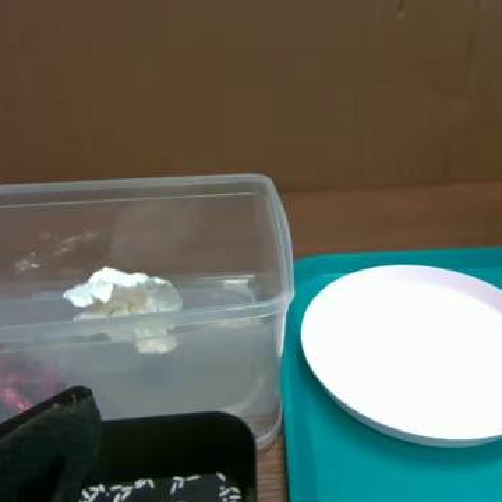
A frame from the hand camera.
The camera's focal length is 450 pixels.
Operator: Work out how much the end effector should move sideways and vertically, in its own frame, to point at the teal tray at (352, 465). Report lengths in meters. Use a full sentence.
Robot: The sideways and vertical offset from the gripper's axis to the teal tray at (352, 465) is 0.021 m to the right and 0.158 m down.
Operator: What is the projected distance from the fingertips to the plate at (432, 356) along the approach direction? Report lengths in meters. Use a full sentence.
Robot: The plate at (432, 356) lies ahead of the gripper tips, along the gripper axis, by 0.200 m.
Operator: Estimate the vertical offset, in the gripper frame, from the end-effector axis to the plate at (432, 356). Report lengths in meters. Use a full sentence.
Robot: For the arm to point straight at the plate at (432, 356), its up/down shift in the gripper frame is 0.147 m down.
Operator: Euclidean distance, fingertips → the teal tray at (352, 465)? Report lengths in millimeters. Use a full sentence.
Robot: The Euclidean distance from the gripper fingertips to the teal tray at (352, 465) is 195 mm.
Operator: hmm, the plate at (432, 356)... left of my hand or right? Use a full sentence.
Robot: Relative to the end effector, the plate at (432, 356) falls on the right.
